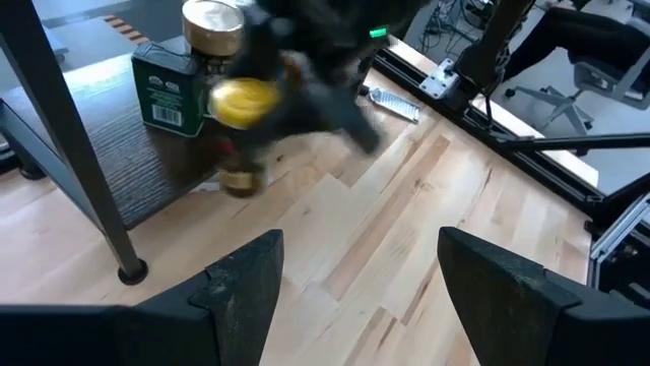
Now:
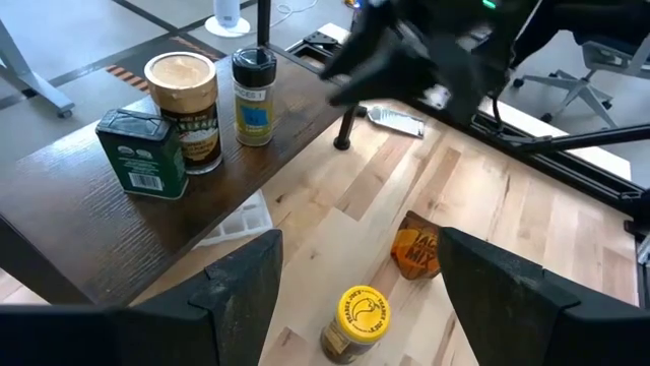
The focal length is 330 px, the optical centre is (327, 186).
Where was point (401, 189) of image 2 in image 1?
[392, 166]
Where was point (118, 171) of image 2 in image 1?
[142, 101]
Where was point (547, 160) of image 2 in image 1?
[526, 158]
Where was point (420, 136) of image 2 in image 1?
[415, 121]
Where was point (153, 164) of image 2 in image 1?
[178, 98]
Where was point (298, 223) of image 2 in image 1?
[295, 181]
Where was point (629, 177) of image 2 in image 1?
[595, 184]
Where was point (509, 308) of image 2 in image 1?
on the gripper
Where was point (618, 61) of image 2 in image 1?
[604, 84]
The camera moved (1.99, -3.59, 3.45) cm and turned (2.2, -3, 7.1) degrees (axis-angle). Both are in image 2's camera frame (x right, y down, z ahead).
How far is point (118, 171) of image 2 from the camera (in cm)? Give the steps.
Same point in image 1: (142, 101)
Lens distortion: small
Without the rotation = (142, 101) rotated by (-2.2, 3, -7.1) degrees = (157, 138)
Shift in x = 157 − 118 = 39 px
Pixels from centre = 157 − 327 = -170 px
Depth = (focal length × move right − pixels from centre × move ahead) / shift = (330 × 1.99 − (-170) × 3.45) / 39 = (656.7 − (-586.5)) / 39 = 1243.2 / 39 = 31.9 cm
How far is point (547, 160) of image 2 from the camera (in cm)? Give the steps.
Same point in image 1: (526, 158)
Lens distortion: small
Without the rotation = (526, 158) rotated by (-2.2, 3, -7.1) degrees = (545, 144)
Shift in y = 144 − 160 = -16 px
Pixels from centre = 144 − 186 = -42 px
Depth = (focal length × move down − pixels from centre × move ahead) / shift = (330 × (-3.59) − (-42) × 3.45) / (-16) = (-1184.7 − (-144.9)) / (-16) = -1039.8 / (-16) = 65.0 cm
